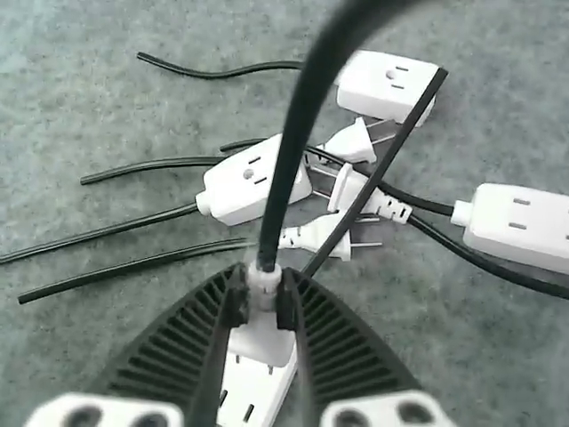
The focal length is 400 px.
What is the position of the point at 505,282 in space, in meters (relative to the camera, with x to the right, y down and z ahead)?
(0.098, 0.032, 0.178)

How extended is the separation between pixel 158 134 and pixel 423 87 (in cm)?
14.8

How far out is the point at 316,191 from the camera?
0.657ft

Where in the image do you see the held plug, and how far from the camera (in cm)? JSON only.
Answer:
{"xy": [261, 288], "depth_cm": 12.2}

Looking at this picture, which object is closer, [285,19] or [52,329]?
[52,329]

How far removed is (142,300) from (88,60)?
0.565ft

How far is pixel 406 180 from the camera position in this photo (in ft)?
0.662

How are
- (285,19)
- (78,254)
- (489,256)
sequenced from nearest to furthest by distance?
(489,256), (78,254), (285,19)

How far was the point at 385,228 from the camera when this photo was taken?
195mm

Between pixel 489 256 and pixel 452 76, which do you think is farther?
pixel 452 76

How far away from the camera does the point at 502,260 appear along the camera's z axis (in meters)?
0.180

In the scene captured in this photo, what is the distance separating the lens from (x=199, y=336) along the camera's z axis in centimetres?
9.7

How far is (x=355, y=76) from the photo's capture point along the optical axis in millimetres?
201

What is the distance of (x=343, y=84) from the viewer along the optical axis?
0.201 metres

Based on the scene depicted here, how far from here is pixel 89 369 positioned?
0.636 ft

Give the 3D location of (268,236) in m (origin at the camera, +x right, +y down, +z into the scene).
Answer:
(-0.004, 0.007, 0.113)

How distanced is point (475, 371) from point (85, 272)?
191 millimetres

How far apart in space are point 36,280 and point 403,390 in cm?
20.5
